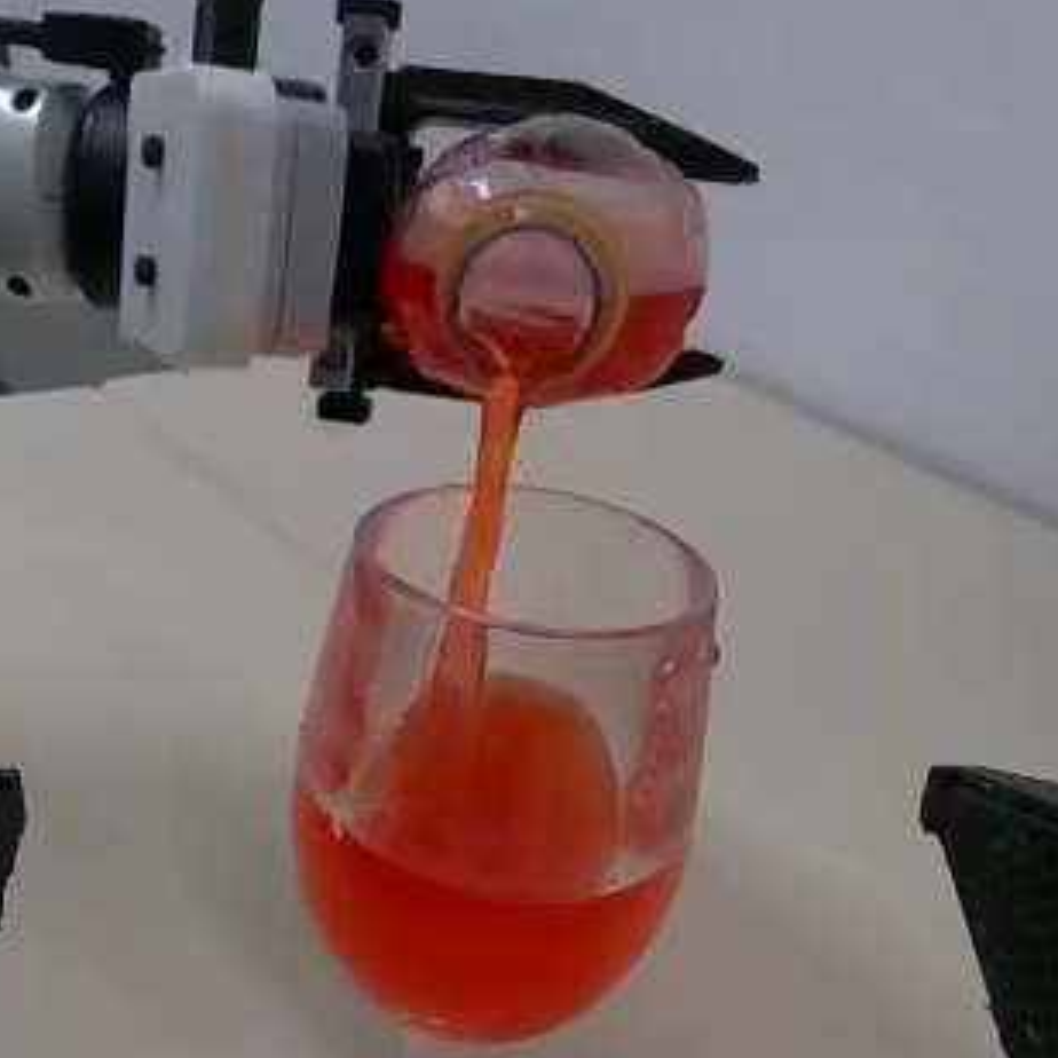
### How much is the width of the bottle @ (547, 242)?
62 millimeters.

